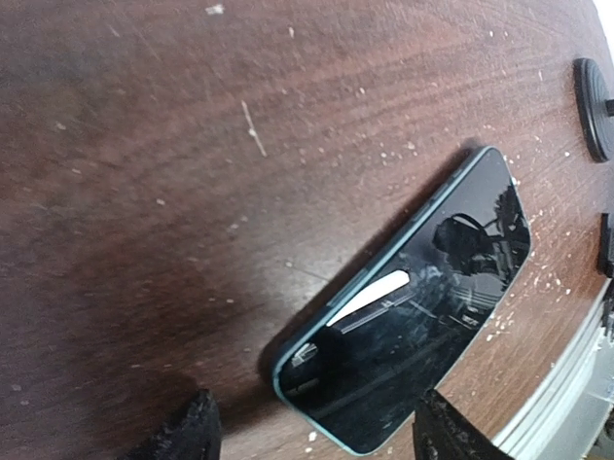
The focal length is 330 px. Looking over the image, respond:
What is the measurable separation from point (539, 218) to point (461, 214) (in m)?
0.100

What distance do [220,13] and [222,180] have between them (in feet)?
0.188

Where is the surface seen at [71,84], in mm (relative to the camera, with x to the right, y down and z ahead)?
(-69, -43, 73)

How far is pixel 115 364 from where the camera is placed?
83 millimetres

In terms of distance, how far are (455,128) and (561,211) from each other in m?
0.143

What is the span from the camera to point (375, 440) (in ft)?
0.393

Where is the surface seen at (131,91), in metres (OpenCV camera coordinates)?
(-0.051, -0.041, 0.081)

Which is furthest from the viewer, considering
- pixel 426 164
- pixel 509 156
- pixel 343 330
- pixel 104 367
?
pixel 509 156

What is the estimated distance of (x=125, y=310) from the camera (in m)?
0.084

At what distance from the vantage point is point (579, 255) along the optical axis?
22.5 centimetres

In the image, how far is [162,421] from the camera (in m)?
0.089

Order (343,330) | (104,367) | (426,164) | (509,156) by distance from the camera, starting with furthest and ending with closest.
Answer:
1. (509,156)
2. (426,164)
3. (343,330)
4. (104,367)

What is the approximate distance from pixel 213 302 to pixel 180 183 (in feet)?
0.122

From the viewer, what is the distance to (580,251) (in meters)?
0.226

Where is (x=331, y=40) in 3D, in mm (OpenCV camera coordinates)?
(9, -70, 108)

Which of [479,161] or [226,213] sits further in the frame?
[479,161]

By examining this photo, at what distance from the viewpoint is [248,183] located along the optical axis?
99 mm

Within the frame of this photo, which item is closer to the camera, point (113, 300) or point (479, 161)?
point (113, 300)

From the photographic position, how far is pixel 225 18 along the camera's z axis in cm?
9.1

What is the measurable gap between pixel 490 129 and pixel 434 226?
75 mm

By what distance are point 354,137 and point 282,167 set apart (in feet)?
0.099

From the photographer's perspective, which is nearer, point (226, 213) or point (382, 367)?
point (226, 213)

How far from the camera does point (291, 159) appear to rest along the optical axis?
10.4cm
